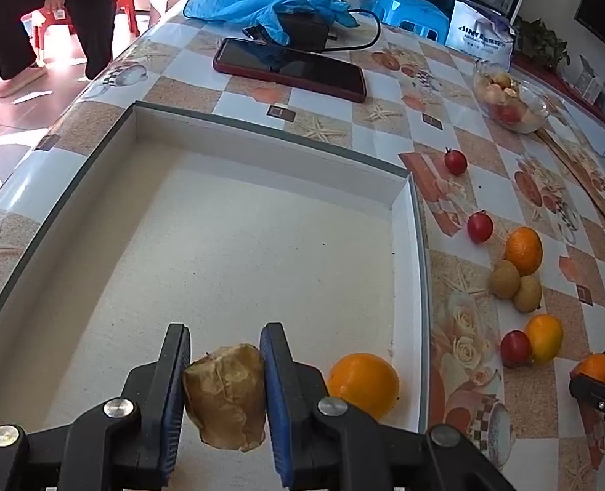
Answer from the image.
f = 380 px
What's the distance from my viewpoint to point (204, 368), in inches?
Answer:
4 in
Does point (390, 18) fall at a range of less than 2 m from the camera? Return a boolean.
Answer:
true
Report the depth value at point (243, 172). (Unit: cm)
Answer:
26 cm
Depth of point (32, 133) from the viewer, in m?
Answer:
0.94 m
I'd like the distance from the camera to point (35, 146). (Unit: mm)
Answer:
229 mm
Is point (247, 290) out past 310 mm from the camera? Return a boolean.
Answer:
false
